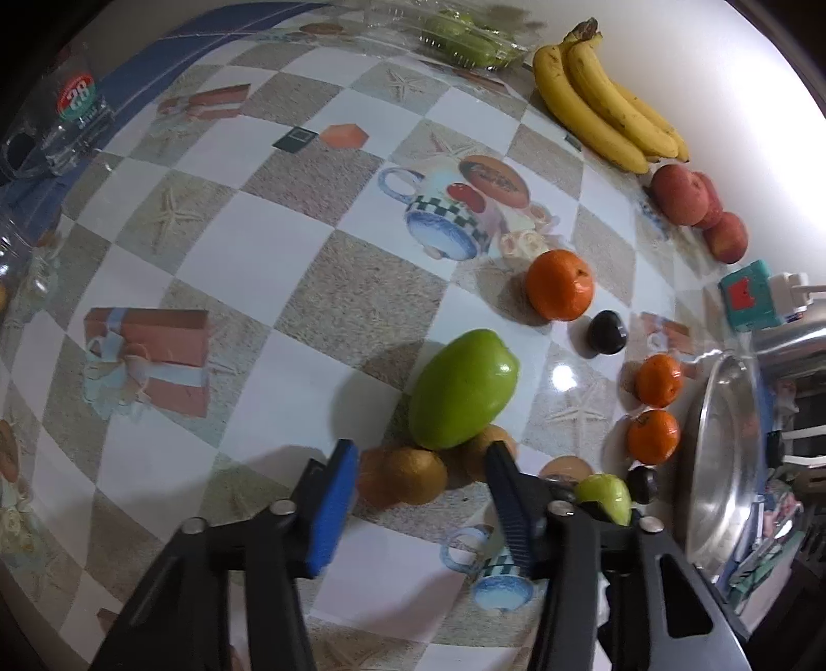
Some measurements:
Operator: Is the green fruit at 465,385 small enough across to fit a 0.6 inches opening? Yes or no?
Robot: no
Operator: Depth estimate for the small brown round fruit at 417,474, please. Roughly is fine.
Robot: ~12 centimetres
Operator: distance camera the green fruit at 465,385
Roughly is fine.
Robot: ~12 centimetres
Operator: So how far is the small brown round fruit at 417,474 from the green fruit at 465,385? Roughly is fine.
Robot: ~4 centimetres
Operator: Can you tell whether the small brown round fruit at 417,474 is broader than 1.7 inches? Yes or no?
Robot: no
